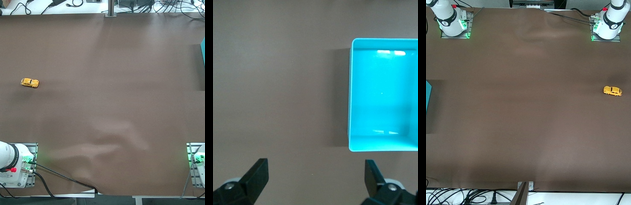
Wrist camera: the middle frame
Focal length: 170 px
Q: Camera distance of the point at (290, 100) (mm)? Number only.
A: 566
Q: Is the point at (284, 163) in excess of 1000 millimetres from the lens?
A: Nope.
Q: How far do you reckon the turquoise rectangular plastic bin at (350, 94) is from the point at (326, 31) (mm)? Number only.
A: 222
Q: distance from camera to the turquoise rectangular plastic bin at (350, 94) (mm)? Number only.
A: 454
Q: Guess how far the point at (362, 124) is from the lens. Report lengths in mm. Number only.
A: 567
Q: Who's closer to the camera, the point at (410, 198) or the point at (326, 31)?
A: point at (410, 198)
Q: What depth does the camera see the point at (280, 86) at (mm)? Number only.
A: 560
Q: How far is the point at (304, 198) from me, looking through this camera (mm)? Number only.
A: 634
